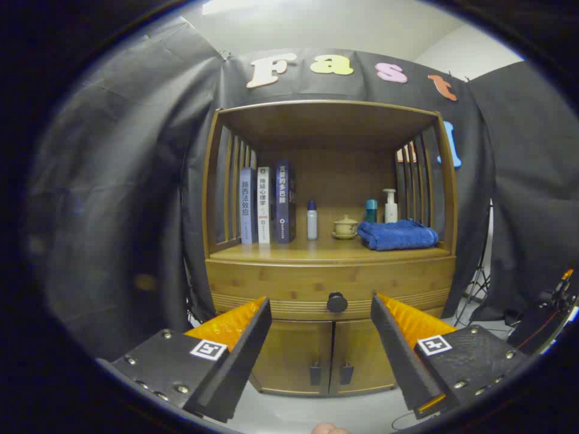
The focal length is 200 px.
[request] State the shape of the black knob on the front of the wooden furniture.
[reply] Round
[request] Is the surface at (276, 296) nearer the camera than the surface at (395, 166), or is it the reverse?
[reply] The surface at (276, 296).
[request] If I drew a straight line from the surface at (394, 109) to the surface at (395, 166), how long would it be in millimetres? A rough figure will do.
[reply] 344 mm.
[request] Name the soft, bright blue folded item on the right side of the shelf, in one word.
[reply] Towel
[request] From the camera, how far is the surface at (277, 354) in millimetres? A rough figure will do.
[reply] 369 mm.
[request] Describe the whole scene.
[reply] A wooden cabinet stands against black draped fabric, with colorful letters fixed above it. Its open shelf holds three upright books, a few bottles, a small lidded pot and a bundle of blue cloth. Two dark gripper fingers with orange parts and black-and-white markers reach in from the bottom.
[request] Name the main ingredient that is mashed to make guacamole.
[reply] Avocado
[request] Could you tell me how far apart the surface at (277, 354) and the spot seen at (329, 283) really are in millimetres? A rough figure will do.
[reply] 265 mm.
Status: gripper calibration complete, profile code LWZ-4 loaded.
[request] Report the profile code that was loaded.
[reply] The loaded profile code is LWZ-4.
